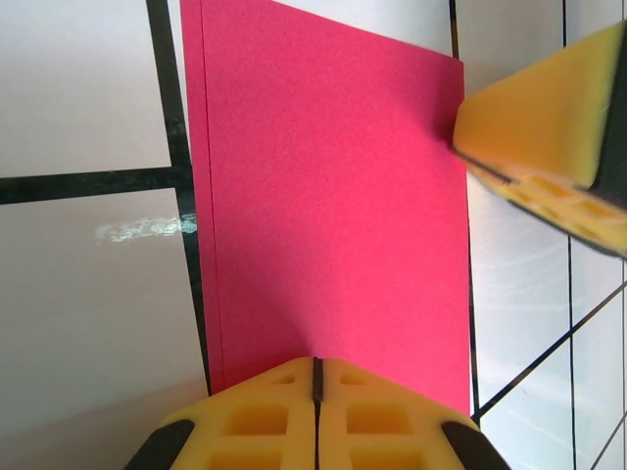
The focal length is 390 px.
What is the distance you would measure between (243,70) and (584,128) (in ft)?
0.244

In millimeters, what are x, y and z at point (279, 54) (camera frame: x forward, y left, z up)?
(87, 7, 41)

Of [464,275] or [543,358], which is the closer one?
[464,275]

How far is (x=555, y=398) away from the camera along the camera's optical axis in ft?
0.655

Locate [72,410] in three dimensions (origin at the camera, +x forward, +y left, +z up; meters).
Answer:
(0.065, 0.040, -0.029)

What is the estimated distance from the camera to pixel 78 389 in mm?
65

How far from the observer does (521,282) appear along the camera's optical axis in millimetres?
169

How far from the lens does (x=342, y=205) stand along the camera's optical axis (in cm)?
10.1

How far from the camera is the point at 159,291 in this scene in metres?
0.073

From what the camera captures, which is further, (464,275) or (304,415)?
(464,275)

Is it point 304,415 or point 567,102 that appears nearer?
point 304,415

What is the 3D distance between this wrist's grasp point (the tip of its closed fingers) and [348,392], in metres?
0.022

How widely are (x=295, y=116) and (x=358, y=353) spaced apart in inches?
2.55

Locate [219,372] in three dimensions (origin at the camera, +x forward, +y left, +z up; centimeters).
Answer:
(8.1, 1.9, -2.8)

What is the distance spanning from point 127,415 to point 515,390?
163 mm

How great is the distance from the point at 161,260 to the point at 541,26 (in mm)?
191

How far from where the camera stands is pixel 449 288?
0.437 feet

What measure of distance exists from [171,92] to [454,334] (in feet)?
0.384

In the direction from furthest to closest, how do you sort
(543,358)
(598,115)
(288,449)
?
(543,358)
(598,115)
(288,449)

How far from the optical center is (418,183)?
120mm

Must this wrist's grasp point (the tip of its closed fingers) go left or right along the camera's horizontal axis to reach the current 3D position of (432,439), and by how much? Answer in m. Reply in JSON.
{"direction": "right", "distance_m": 0.017}

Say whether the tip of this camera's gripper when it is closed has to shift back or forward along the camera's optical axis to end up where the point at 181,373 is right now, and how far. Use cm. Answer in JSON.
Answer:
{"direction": "back", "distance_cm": 1.7}

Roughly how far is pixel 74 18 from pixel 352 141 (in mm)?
64

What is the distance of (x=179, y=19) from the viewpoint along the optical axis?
0.240 feet

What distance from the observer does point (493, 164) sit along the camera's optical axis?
0.107 meters

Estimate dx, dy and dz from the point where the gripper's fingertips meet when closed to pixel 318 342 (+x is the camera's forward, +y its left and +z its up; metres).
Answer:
(0.004, 0.000, 0.008)

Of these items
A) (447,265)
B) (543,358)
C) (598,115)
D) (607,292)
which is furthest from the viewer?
(607,292)
